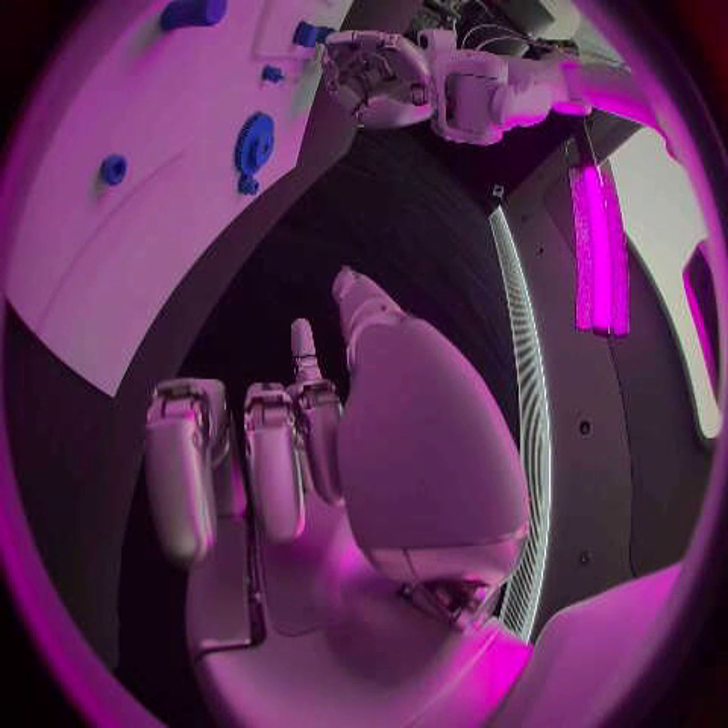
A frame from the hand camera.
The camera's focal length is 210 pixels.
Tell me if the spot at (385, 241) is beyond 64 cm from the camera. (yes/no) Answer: yes
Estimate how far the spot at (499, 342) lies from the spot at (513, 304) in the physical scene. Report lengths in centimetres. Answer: 45 cm
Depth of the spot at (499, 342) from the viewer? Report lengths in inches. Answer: 48 in
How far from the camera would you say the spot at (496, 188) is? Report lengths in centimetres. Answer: 179 cm
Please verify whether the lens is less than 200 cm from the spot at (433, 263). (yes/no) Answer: yes
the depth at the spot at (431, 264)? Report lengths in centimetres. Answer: 107 cm
